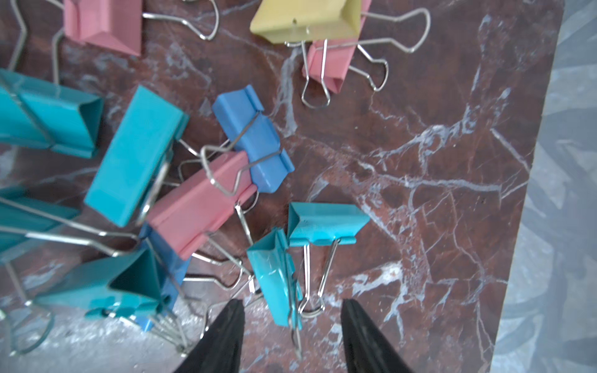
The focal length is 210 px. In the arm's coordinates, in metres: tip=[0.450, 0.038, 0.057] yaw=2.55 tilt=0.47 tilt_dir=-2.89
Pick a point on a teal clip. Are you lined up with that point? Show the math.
Teal clip: pixel (275, 278)
Spot straight below the gripper: (280, 280)
Gap right in the image ≈ -0.003 m
Gap up in the image ≈ 0.001 m
Image right, in the arm's axes = (cos(yaw), sin(yaw)) = (cos(2.55), sin(2.55)) = (-0.830, 0.558)
Image up, in the arm's axes = (-sin(yaw), cos(yaw)) = (-0.558, -0.830)
Move = gap right × image right + gap up × image up = -0.003 × (-0.830, 0.558) + 0.001 × (-0.558, -0.830) = (0.002, -0.003) m
Target = tip + move = (0.450, 0.038) + (0.002, -0.003) = (0.452, 0.035) m
Distance to move = √(0.002² + (-0.003)²) = 0.004 m
Lined up (within 0.02 m)? 0.004 < 0.02, so yes
